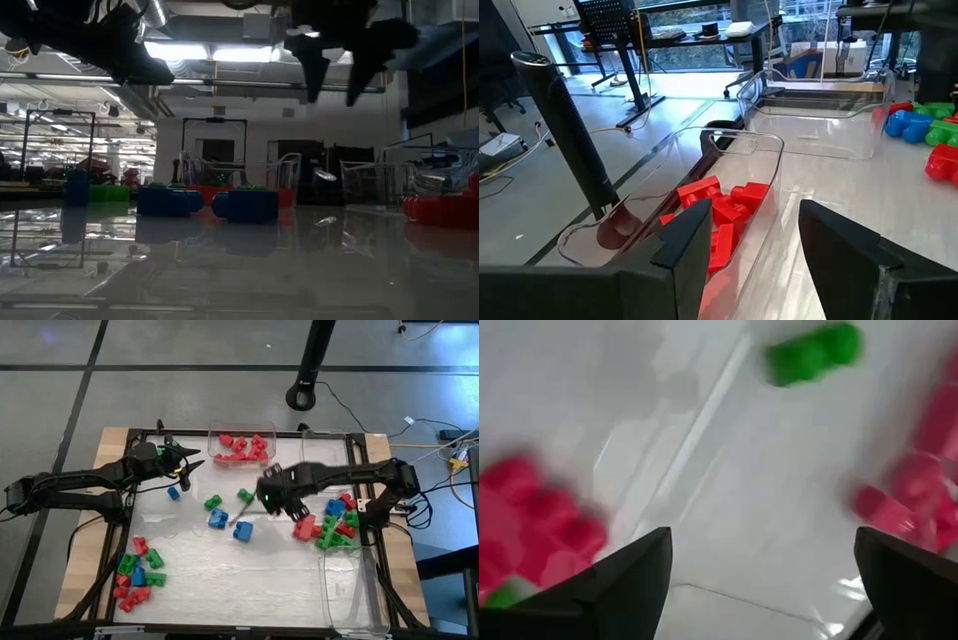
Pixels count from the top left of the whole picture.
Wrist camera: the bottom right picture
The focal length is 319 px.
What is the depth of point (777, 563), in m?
0.34
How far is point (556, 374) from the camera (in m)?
0.22
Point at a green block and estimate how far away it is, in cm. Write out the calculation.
Position in the image: (813, 352)
Edges: (767, 372), (862, 334)
Apparent span = sqrt((862 - 767)^2 + (372 - 334)^2) = 102 px
True span: about 7.3 cm
Depth = focal length * true span / apparent span = 319 * 7.3 / 102 = 22.8 cm
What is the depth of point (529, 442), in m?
0.23
